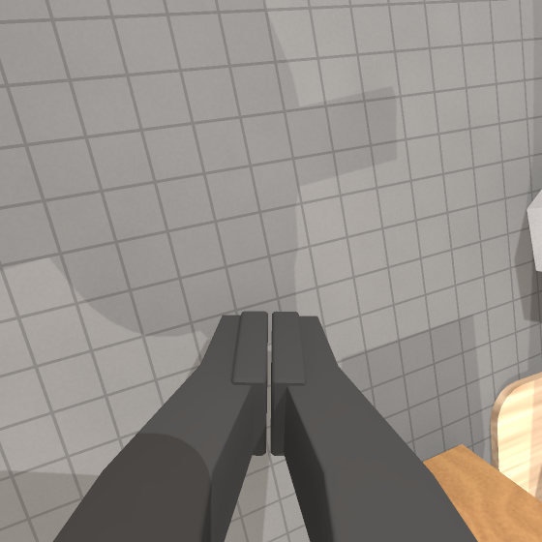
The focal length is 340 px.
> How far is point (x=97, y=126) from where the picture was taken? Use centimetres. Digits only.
7
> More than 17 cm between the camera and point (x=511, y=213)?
No.
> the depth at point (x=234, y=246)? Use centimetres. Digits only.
9
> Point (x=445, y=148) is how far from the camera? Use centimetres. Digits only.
10
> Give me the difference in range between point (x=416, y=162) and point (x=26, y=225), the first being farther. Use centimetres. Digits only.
3
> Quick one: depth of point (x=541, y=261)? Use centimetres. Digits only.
11
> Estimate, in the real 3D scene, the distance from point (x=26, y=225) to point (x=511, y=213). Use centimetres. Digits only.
14
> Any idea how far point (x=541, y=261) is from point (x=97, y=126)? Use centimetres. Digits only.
14
